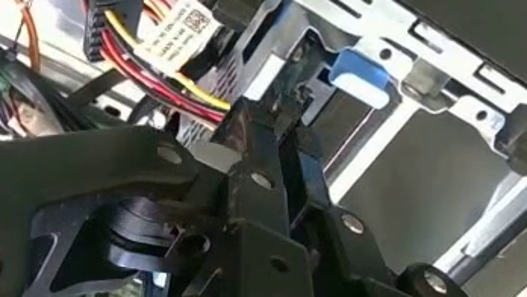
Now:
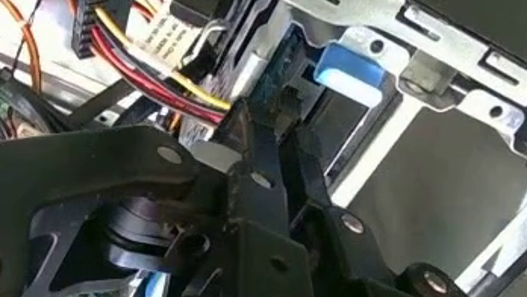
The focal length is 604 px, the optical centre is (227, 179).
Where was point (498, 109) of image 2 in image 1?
[484, 114]
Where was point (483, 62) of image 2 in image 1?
[477, 73]
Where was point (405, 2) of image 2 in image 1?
[416, 19]
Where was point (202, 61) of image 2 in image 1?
[203, 57]
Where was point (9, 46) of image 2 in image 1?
[8, 27]
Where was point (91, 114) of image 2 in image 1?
[87, 98]
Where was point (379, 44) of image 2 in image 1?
[387, 52]
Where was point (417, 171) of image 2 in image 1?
[394, 163]
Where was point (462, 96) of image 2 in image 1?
[453, 100]
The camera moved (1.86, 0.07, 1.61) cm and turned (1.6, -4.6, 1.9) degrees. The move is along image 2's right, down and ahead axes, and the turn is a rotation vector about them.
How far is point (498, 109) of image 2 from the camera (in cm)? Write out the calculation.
Match in image 1: (484, 114)
Lens distortion: small
Corrected for the turn = (484, 114) rotated by (-1.6, 4.6, -1.9) degrees = (540, 119)
Parallax in x = 540 - 498 = 42 px
Pixels from centre = 540 - 227 = 313 px
Depth = (focal length * move right - pixels from centre * move ahead) / parallax = (604 * 1.86 - 313 * 1.61) / 42 = (1123.44 - 503.93) / 42 = 619.51 / 42 = 14.8 cm
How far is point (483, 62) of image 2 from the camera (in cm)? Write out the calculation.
Match in image 1: (477, 73)
Lens distortion: small
Corrected for the turn = (477, 73) rotated by (-1.6, 4.6, -1.9) degrees = (531, 77)
Parallax in x = 531 - 483 = 48 px
Pixels from centre = 531 - 227 = 304 px
Depth = (focal length * move right - pixels from centre * move ahead) / parallax = (604 * 1.86 - 304 * 1.61) / 48 = (1123.44 - 489.44) / 48 = 634 / 48 = 13.2 cm
